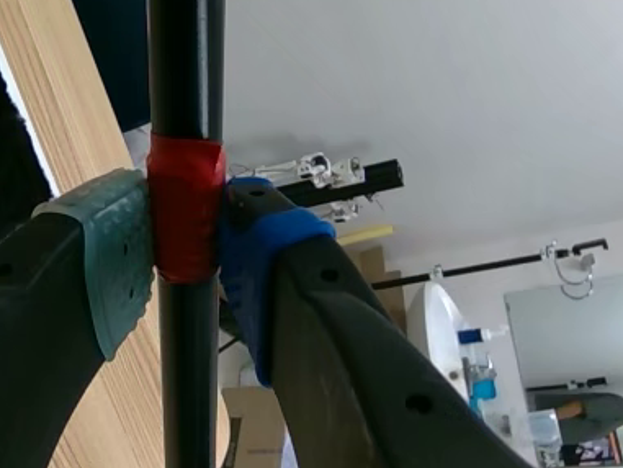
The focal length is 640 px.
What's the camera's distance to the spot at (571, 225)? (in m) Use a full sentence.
The spot at (571, 225) sits 2.47 m from the camera.
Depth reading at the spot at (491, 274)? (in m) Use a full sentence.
The spot at (491, 274) lies at roughly 2.60 m from the camera.
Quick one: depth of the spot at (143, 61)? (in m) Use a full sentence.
The spot at (143, 61) lies at roughly 0.61 m from the camera.
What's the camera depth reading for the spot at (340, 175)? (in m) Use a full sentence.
The camera sees the spot at (340, 175) at a depth of 1.86 m.
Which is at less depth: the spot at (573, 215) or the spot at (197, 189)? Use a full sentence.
Between the spot at (573, 215) and the spot at (197, 189), the one that comes first in depth is the spot at (197, 189).
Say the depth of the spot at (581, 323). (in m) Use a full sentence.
The camera is separated from the spot at (581, 323) by 2.50 m.
